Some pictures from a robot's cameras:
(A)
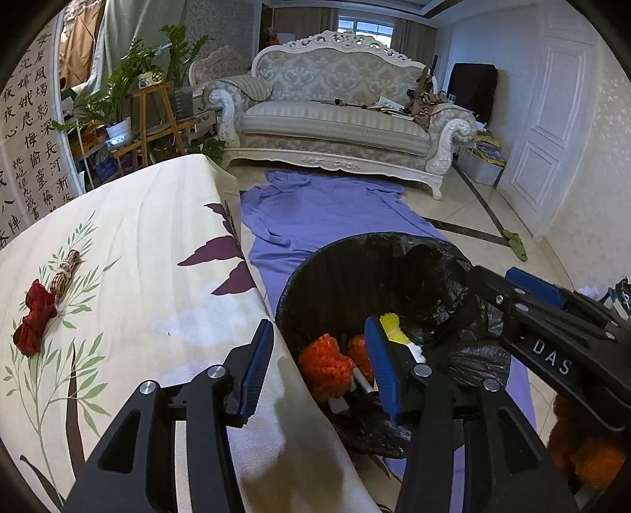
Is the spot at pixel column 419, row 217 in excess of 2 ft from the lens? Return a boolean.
True
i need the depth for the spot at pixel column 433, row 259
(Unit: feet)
About 1.0 ft
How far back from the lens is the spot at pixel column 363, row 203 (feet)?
About 4.6 ft
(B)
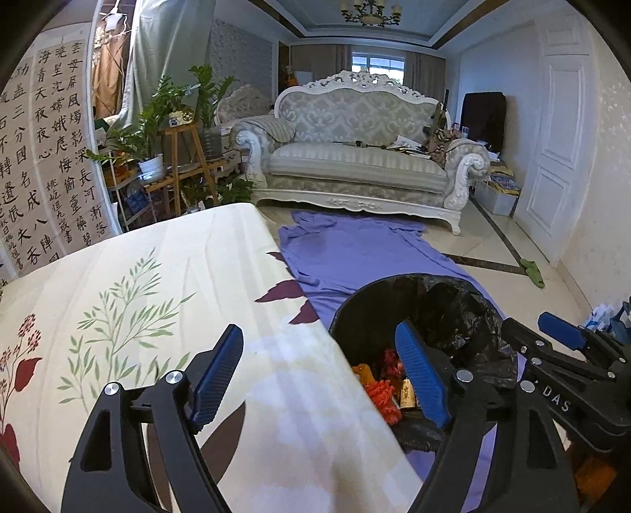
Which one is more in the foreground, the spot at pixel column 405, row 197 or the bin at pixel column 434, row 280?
The bin at pixel column 434, row 280
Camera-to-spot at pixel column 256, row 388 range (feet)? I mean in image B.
About 0.5 ft
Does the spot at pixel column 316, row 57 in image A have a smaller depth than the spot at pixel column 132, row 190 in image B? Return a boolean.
False
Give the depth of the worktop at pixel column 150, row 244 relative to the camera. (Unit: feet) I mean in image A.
About 0.6 ft
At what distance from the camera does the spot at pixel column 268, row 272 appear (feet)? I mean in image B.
About 0.9 ft
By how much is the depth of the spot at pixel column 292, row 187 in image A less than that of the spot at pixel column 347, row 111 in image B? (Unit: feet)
1.2 ft
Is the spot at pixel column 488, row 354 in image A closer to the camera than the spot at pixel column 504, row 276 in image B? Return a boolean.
True
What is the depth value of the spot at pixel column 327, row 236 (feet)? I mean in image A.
About 3.9 ft
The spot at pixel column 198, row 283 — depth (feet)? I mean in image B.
About 0.8 ft
